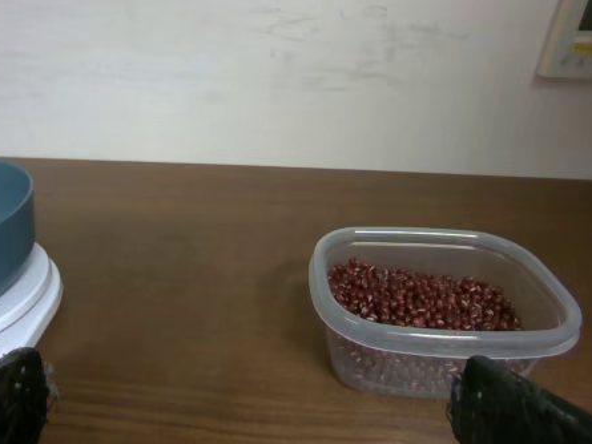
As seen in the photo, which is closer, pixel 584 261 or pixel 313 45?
pixel 584 261

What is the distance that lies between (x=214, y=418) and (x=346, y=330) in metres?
0.10

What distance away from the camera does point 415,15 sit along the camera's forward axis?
1.760 ft

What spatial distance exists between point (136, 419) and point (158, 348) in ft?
0.19

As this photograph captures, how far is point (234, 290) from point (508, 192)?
0.41 metres

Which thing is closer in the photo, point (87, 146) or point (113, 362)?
point (113, 362)

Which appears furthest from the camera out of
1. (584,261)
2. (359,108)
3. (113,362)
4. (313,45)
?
(359,108)

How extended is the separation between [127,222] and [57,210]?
90 mm

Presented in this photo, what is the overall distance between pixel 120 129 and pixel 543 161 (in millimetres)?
600

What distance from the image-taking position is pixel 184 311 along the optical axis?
35.3 centimetres

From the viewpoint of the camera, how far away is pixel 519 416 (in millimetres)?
78

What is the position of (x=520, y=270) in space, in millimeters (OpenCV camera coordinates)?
(160, 35, 325)

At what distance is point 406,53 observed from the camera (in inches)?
21.98

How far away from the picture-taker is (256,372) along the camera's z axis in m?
0.31

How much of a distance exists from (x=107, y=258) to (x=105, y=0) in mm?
330

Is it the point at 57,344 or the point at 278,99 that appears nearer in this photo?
the point at 57,344

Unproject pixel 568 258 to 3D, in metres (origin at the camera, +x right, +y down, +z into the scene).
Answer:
(0.278, 0.037, 0.468)

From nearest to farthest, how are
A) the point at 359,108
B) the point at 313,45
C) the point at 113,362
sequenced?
the point at 113,362, the point at 313,45, the point at 359,108

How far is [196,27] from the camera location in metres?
0.53

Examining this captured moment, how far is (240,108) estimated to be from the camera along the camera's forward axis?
58.3cm

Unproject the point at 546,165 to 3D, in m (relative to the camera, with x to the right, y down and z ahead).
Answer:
(0.353, -0.080, 0.643)

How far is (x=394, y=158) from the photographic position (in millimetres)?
629

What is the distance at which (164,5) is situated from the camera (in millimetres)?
516
